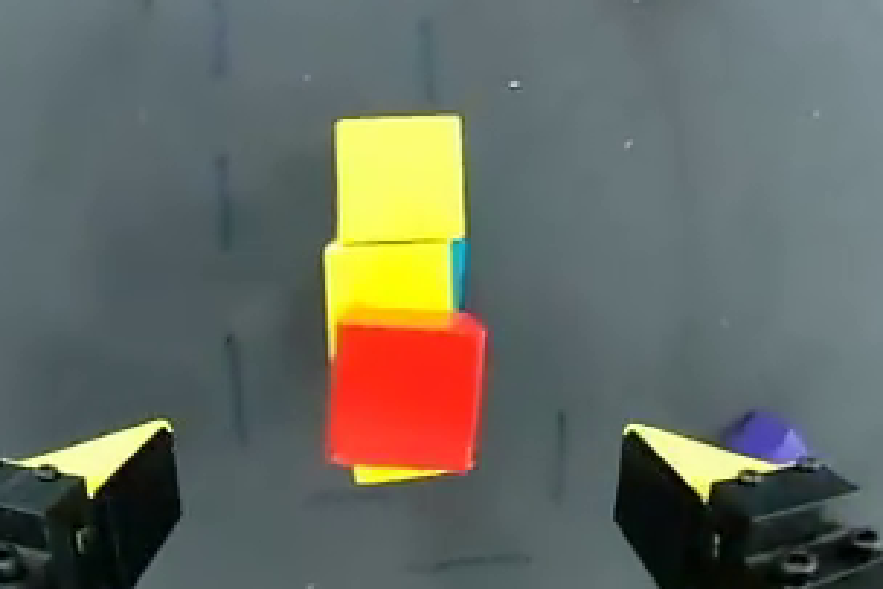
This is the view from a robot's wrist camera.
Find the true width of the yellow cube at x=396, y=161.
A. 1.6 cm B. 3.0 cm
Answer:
B
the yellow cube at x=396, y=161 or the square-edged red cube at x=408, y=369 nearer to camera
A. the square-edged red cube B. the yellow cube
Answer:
A
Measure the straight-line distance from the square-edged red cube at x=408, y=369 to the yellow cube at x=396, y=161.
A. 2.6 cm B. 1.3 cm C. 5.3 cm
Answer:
C
